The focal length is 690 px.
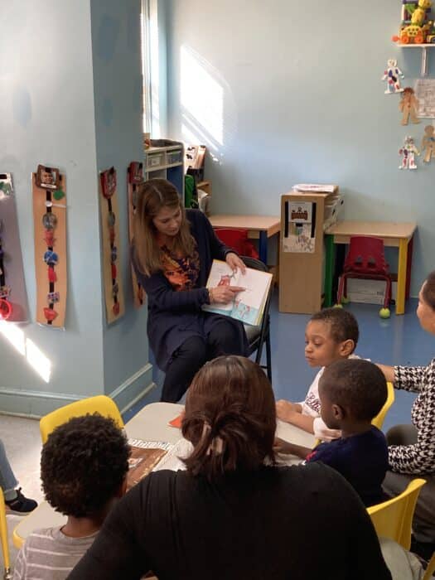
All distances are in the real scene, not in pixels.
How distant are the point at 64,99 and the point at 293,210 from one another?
2.54m

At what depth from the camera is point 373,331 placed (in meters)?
4.86

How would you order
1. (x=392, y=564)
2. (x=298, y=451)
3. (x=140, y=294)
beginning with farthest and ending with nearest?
(x=140, y=294) > (x=298, y=451) > (x=392, y=564)

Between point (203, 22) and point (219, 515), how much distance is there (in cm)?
557

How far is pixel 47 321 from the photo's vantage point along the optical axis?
333 centimetres

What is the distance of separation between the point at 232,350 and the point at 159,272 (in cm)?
48

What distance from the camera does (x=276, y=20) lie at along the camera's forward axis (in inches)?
225

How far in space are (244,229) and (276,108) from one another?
3.88 ft

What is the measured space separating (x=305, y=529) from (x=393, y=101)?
507cm

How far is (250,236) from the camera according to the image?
18.2ft

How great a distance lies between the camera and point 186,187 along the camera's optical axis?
5.51 meters

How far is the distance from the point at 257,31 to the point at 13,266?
11.3ft

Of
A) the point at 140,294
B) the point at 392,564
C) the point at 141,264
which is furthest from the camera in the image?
the point at 140,294

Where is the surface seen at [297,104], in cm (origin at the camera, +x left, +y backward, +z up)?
(-67, -583, 157)

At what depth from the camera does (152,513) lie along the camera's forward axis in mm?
1030

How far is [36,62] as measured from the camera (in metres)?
3.08

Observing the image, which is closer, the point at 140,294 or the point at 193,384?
the point at 193,384

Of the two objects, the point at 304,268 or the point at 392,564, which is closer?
the point at 392,564

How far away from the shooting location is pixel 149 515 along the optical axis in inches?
40.5

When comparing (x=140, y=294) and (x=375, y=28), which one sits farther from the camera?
(x=375, y=28)

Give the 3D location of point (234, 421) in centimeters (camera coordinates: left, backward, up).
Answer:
(-3, -106, -20)

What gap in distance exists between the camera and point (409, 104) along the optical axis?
5.49m

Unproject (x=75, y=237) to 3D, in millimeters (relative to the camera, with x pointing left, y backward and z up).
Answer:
(662, -3215, 246)
